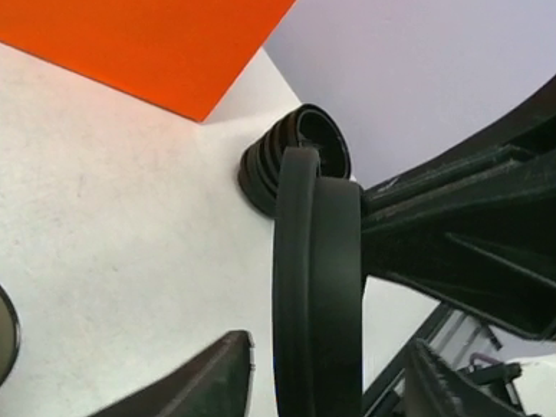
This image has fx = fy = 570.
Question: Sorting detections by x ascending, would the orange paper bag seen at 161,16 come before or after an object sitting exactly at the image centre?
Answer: before

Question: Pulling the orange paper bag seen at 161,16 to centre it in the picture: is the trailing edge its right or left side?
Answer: left

